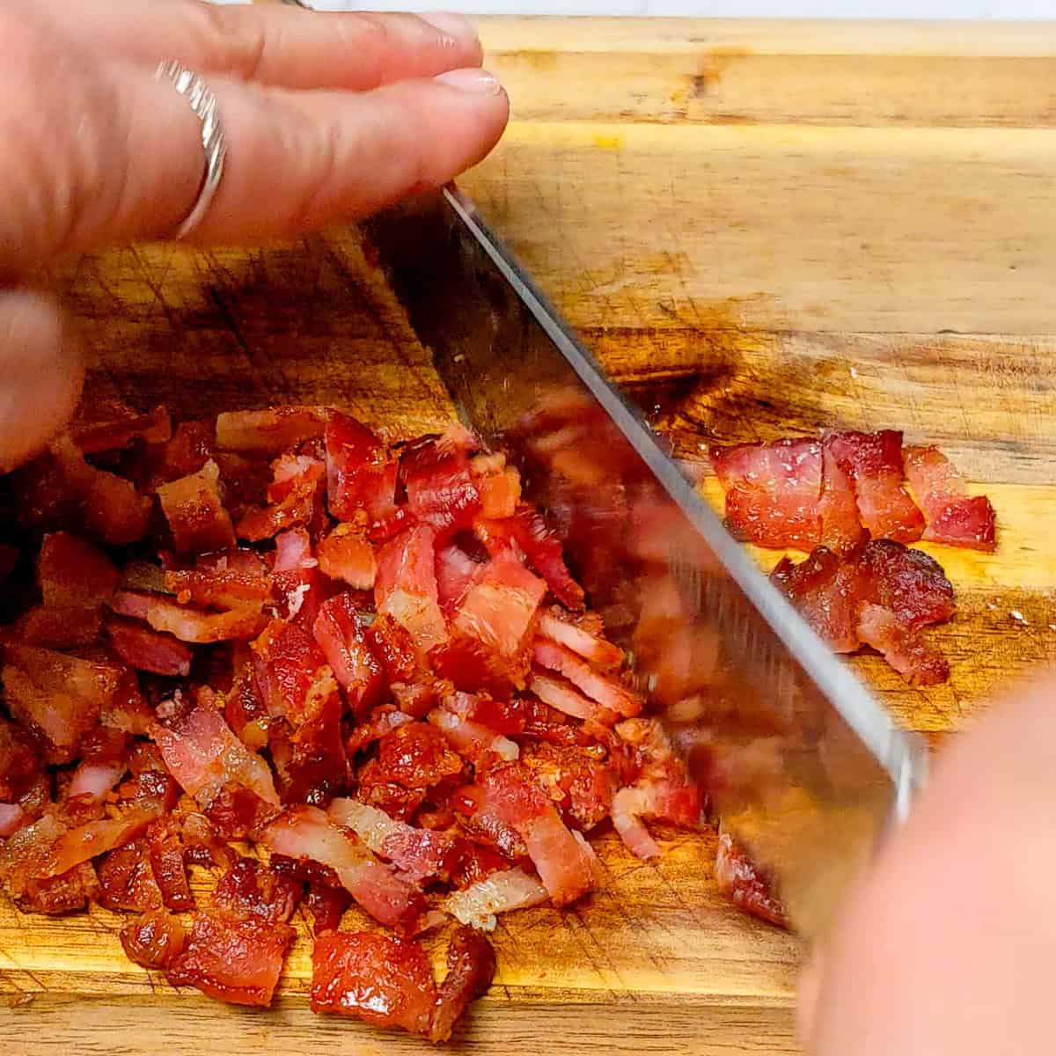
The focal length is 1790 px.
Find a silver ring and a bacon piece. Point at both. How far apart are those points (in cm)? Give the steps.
Silver ring: at (209, 136), depth ≈ 26.3 cm
Bacon piece: at (345, 864), depth ≈ 27.8 cm
Gap in the image plane ≈ 11.1 cm
Depth gap = 27.8 - 26.3 = 1.5 cm
Straight-line distance = √(gap in the image plane² + depth gap²) = √(11.1² + 1.5²) = 11.2 cm
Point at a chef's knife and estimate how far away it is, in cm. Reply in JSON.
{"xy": [662, 566], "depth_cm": 29.0}
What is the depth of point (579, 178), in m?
0.335
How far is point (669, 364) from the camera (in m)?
0.336
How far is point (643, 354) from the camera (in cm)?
33.6
